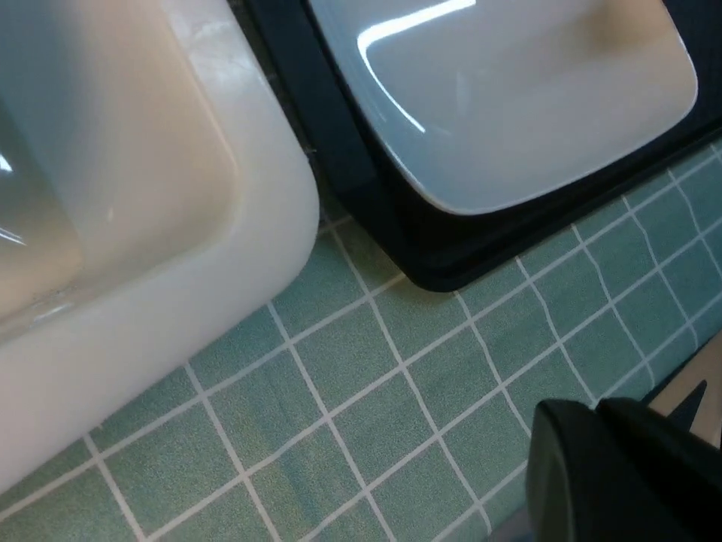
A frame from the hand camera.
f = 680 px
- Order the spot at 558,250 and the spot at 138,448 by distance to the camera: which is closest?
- Should be the spot at 138,448.
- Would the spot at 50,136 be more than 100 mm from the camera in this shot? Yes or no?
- Yes
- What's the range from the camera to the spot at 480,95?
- 387 mm from the camera.
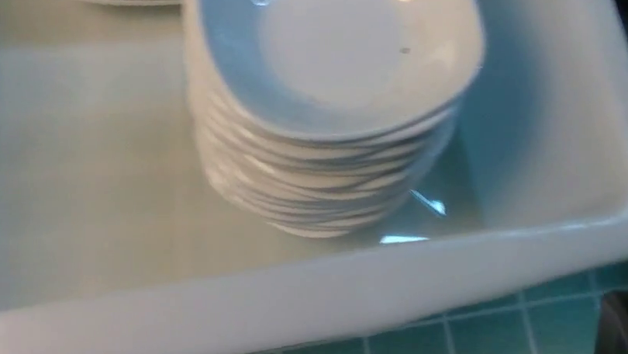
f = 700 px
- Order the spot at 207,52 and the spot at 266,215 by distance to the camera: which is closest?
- Should be the spot at 207,52.
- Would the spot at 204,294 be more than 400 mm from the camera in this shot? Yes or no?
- No
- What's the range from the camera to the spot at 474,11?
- 308 mm from the camera.
